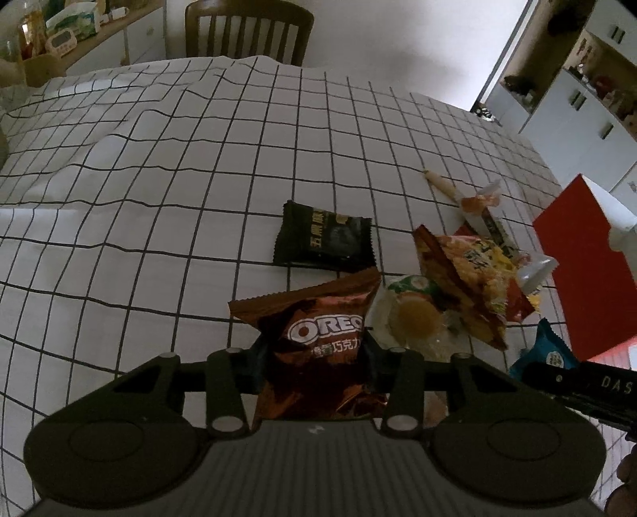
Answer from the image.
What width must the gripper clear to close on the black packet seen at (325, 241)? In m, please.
0.043 m
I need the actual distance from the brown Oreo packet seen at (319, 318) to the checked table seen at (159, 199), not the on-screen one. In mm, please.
187 mm
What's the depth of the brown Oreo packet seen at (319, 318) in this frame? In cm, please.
13.1 cm
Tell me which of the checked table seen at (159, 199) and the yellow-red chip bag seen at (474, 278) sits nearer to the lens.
the yellow-red chip bag
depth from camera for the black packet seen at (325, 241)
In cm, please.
21.1 cm
